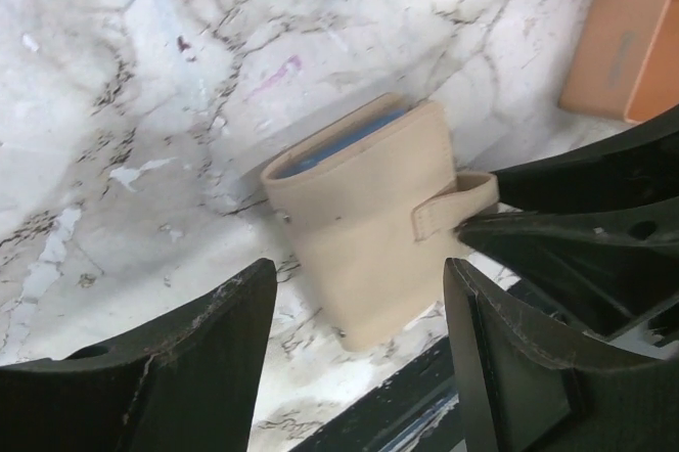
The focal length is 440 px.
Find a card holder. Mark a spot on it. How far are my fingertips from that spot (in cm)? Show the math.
Where the fingertips would meet: pixel (362, 268), depth ≈ 14.9 cm
Card holder: pixel (371, 209), depth ≈ 18.0 cm
Forward = object depth − fingertip depth = 18.0 − 14.9 = 3.1 cm
Right of the fingertips ≈ 0.2 cm
Down from the fingertips ≈ -2.0 cm
Total distance = √(forward² + right² + down²) = √(3.1² + 0.2² + (-2.0)²) = 3.7 cm
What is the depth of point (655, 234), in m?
0.150
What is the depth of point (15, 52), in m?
0.117
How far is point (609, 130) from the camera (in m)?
0.328
